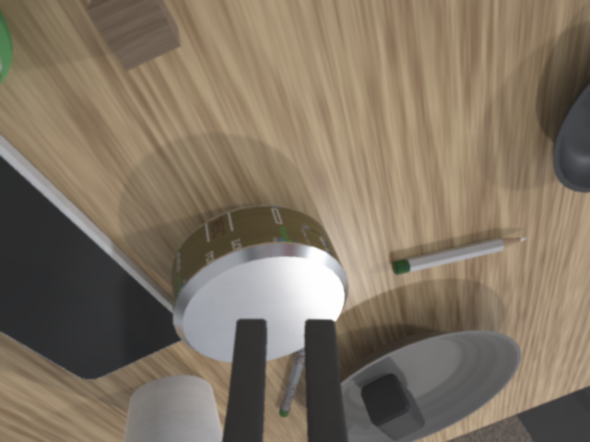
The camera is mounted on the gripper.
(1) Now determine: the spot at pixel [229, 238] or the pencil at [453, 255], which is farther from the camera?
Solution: pencil at [453, 255]
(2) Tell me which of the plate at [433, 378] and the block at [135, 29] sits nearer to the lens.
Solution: block
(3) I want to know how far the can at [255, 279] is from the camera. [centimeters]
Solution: 18.7
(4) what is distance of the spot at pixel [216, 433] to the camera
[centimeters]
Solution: 26.2
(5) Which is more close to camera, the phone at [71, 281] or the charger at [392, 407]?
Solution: phone
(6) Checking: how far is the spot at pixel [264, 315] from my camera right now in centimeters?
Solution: 20.4
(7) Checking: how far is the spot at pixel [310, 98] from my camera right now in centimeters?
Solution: 17.7
